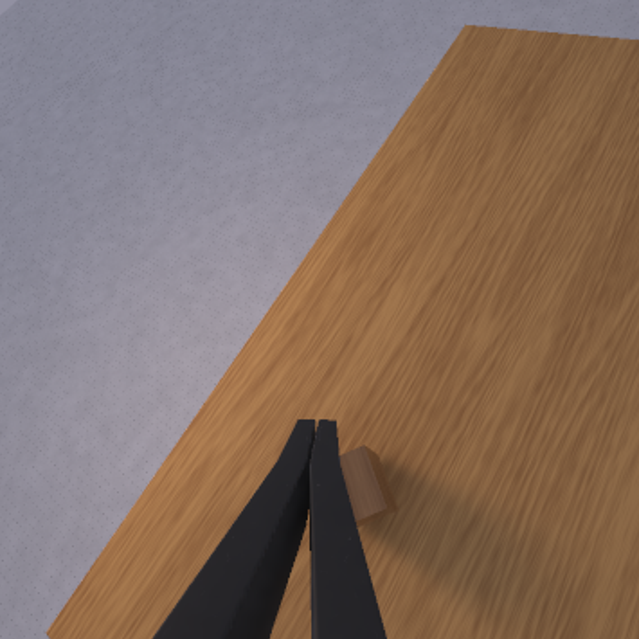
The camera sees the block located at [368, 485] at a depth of 13 inches.
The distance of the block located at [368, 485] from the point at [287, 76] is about 83 inches.
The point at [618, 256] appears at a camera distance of 15 inches.
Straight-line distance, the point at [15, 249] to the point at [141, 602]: 84 inches.
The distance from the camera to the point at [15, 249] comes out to 81 inches.
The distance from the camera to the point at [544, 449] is 13 inches.
